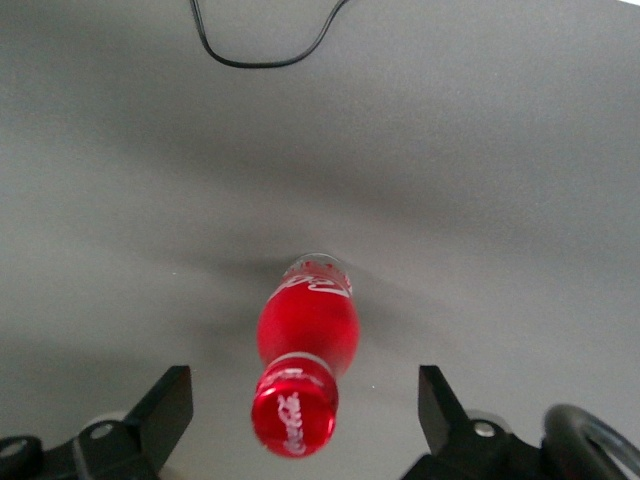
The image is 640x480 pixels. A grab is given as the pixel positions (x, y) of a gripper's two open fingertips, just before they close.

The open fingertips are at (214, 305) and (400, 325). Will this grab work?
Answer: No

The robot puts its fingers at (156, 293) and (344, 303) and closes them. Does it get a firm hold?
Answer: No

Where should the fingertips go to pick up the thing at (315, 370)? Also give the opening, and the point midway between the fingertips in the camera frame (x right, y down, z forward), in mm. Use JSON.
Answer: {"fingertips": [[233, 367], [363, 384]], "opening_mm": 49, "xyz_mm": [-10, 51, 145]}

